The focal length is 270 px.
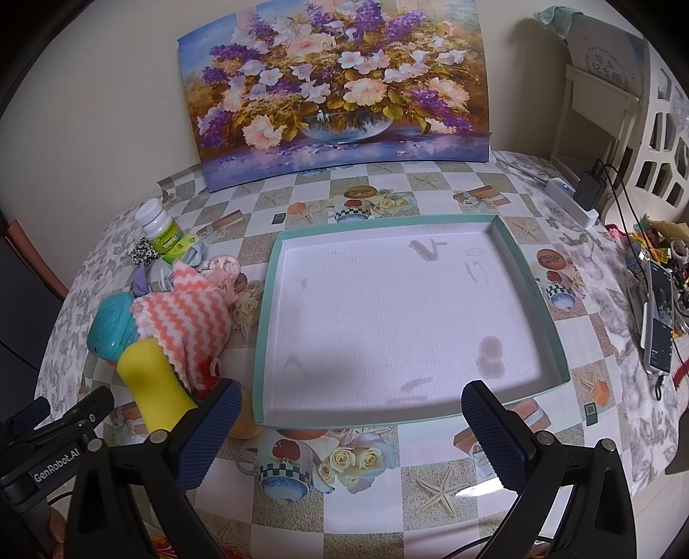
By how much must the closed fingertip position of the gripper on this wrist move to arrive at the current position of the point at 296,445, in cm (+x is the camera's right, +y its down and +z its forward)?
(-4.9, 9.2, 8.1)

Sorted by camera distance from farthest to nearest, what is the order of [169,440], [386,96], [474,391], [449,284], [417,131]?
[417,131]
[386,96]
[449,284]
[474,391]
[169,440]

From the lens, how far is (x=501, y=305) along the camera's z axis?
25.8 cm

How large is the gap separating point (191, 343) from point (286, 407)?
0.369 feet

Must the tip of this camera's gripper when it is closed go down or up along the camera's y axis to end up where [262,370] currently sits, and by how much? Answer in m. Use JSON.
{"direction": "down", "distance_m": 0.027}

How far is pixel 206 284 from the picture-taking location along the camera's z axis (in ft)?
0.916

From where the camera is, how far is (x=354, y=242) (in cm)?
33.2

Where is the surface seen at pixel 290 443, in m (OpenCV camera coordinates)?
(-0.053, 0.128, 0.211)

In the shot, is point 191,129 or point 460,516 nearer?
point 460,516

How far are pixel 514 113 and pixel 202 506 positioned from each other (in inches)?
34.06

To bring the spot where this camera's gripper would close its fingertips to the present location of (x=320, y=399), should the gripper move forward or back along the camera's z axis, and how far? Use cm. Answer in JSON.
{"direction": "forward", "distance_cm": 10.2}

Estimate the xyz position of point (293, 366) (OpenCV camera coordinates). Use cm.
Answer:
(-5.5, 6.2, 25.2)

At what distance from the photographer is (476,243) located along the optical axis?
12.26 inches

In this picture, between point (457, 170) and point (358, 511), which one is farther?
point (457, 170)

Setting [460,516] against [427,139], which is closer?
[460,516]

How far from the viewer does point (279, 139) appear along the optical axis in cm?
42.0

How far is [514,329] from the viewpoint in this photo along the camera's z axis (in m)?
0.241

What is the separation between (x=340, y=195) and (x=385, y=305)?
0.219m

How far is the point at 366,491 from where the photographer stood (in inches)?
7.15

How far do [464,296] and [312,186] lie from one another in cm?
31.4

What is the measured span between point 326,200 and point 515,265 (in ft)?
0.961

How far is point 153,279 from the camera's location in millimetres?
361

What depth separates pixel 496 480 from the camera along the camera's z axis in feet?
0.547

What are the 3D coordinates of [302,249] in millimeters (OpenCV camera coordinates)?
(-61, -70, 337)

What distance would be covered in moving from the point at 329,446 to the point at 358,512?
67mm

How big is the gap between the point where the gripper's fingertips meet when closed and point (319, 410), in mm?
118

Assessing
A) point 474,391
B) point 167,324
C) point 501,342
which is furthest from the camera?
point 501,342
